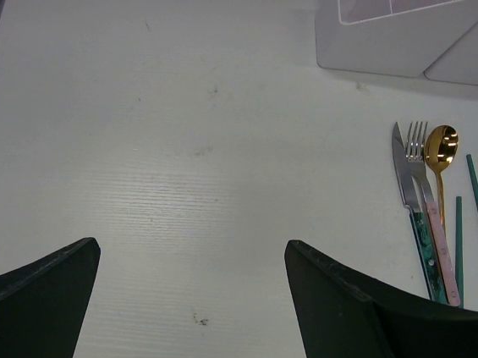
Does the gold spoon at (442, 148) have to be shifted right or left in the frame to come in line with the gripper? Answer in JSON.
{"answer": "left"}
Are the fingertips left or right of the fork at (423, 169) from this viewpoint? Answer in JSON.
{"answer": "left"}
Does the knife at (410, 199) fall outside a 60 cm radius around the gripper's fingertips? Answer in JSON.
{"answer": false}
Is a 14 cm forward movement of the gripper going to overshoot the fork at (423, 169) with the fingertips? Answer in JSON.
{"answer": false}
